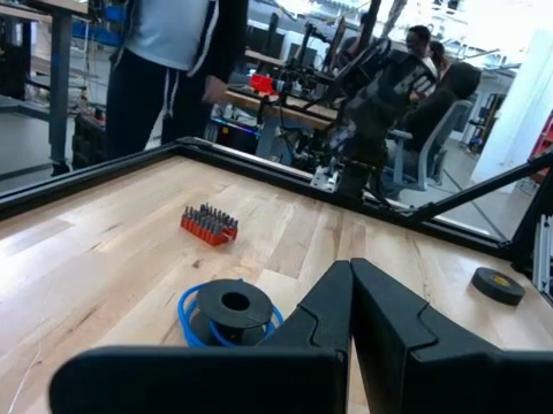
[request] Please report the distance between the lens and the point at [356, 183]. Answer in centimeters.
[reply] 74.8
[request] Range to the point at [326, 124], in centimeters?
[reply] 207.9
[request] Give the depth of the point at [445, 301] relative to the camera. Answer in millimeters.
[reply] 497
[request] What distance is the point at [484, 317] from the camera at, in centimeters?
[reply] 47.9
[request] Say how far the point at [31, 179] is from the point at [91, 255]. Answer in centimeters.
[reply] 213.9
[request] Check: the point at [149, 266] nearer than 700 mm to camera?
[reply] yes
